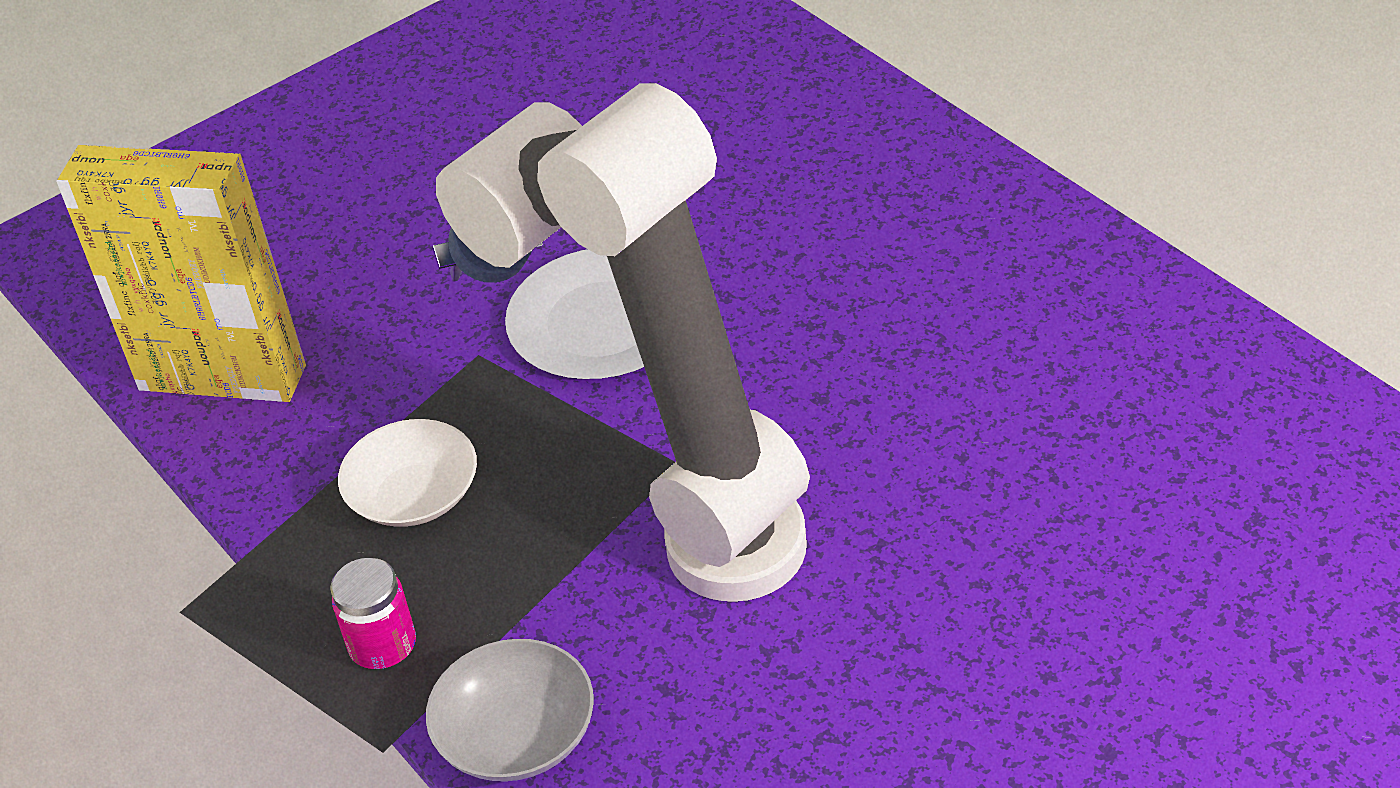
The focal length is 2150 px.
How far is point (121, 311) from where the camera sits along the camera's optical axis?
2.211 metres

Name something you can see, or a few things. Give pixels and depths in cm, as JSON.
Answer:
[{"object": "box", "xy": [184, 270], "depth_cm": 214.8}, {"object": "bowl", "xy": [510, 709], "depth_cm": 195.5}]

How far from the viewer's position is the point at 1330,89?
3838 mm

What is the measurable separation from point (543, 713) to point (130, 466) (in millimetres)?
1695

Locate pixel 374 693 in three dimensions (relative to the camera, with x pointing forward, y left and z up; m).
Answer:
(1.986, 0.301, -0.277)

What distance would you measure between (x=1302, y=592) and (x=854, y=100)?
857 mm

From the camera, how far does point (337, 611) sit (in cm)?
196.0

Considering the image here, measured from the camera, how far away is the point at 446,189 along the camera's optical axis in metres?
1.863

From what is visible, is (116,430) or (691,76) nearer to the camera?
(691,76)

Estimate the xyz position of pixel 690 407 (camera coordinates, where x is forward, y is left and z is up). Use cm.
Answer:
(190.1, 0.8, -1.2)

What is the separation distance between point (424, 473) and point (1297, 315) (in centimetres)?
179.2

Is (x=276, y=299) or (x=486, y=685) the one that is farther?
(x=276, y=299)

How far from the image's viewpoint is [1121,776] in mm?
1852

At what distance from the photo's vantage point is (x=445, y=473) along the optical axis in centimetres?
216.6

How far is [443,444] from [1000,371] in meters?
0.573

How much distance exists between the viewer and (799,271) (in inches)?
92.00

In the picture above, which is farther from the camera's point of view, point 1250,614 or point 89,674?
point 89,674

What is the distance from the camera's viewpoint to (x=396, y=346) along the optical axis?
231.1 centimetres
